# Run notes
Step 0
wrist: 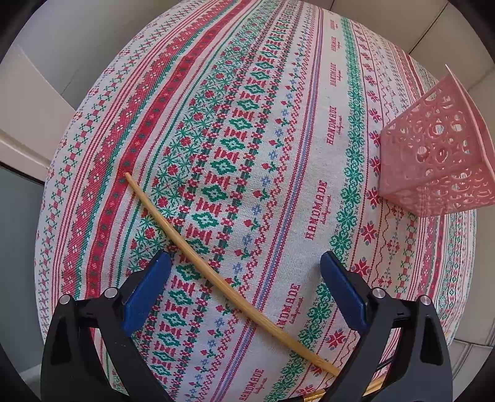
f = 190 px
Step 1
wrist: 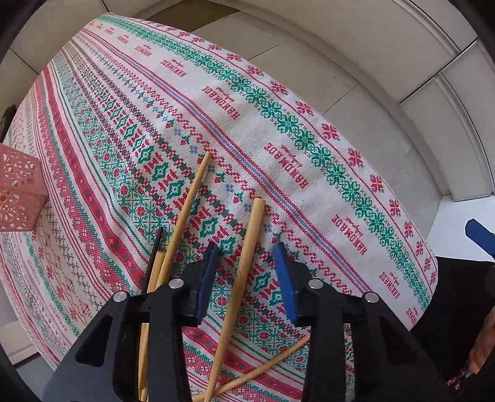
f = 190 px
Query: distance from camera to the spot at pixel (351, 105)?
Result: 49.8 cm
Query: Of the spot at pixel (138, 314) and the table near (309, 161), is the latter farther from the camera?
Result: yes
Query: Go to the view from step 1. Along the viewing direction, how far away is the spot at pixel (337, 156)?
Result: 12.2 cm
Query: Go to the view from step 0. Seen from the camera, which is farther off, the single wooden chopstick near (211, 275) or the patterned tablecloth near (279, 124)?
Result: the patterned tablecloth
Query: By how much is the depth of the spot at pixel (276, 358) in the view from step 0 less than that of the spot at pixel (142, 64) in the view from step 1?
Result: 2.3 cm
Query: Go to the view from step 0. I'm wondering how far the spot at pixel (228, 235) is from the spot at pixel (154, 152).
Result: 7.9 cm
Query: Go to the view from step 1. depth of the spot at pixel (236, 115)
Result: 12.2 cm
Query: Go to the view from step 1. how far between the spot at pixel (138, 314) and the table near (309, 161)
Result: 13.2 cm
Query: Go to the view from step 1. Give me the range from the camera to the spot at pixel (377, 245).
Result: 11.7 cm
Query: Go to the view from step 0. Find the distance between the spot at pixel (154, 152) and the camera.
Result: 12.4 cm
